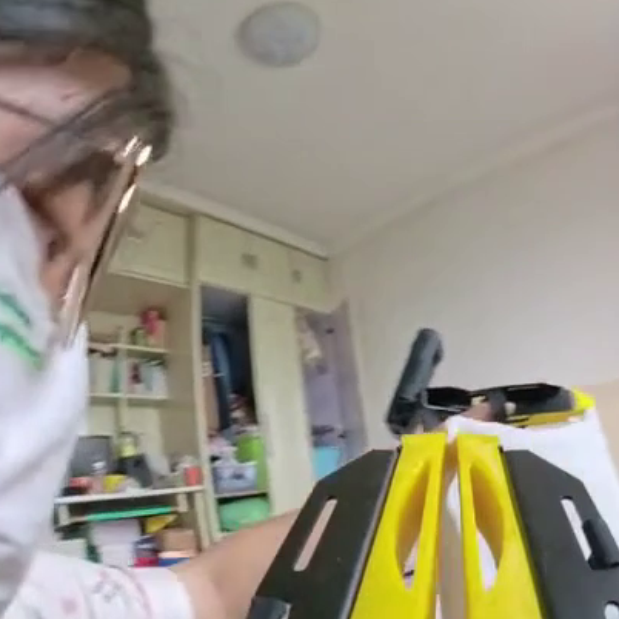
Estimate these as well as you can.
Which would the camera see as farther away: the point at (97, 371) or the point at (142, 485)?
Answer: the point at (97, 371)
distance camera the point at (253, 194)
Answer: about 4.86 m
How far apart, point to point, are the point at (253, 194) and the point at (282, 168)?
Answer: about 0.49 m
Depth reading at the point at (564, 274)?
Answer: about 3.39 m
